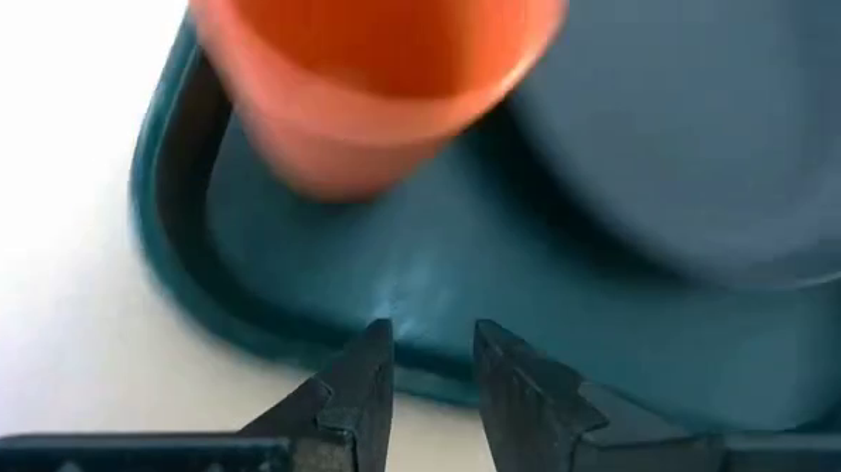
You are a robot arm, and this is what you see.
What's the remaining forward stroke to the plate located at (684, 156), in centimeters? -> 14.8 centimeters or so.
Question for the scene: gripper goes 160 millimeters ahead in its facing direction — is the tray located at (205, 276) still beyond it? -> No.
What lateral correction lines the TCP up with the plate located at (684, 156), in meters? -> My estimate is 0.143 meters right.
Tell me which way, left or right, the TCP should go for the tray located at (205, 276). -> Hmm, left.
